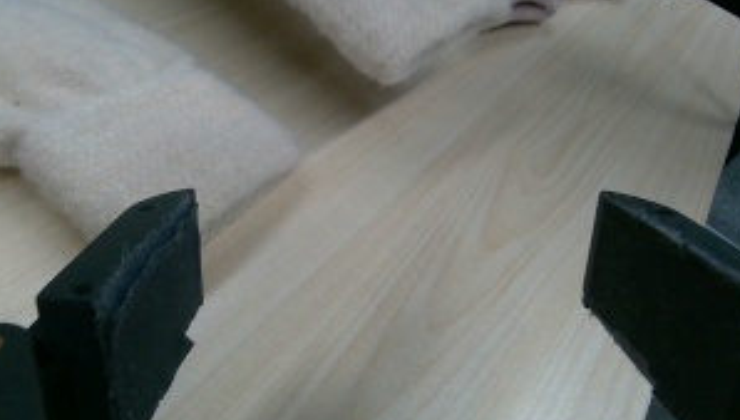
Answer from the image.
[INFO] sensor-to-pixel <557, 125> distance: 25cm
[INFO] depth to pixel <3, 319>: 13cm
[INFO] line length pixel <254, 36> to pixel <3, 319>: 15cm
[INFO] farther of pixel <353, 132> and pixel <16, 93>: pixel <353, 132>
[INFO] pixel <557, 125> to pixel <73, 135> straight line: 20cm
[INFO] distance camera to pixel <624, 48>: 32cm
[INFO] estimated depth of pixel <73, 135>: 15cm
[INFO] true distance pixel <353, 132> to pixel <624, 48>: 20cm
